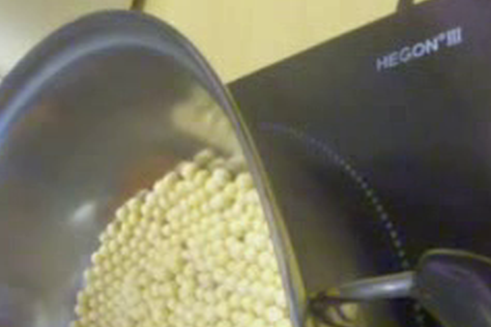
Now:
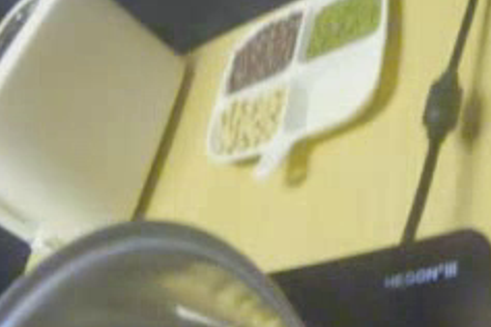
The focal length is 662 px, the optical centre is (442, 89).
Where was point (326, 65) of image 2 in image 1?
out of view
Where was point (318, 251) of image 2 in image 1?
[304, 41]
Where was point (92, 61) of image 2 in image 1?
out of view
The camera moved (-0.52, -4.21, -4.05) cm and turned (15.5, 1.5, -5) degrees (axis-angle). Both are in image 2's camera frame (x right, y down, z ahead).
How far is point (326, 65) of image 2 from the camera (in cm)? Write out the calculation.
Match in image 1: out of view, so can't triangulate
Estimated depth ≈ 44.9 cm
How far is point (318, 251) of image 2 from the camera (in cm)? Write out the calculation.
Match in image 1: (304, 41)
Lens distortion: too large to triangulate
Estimated depth ≈ 36.5 cm
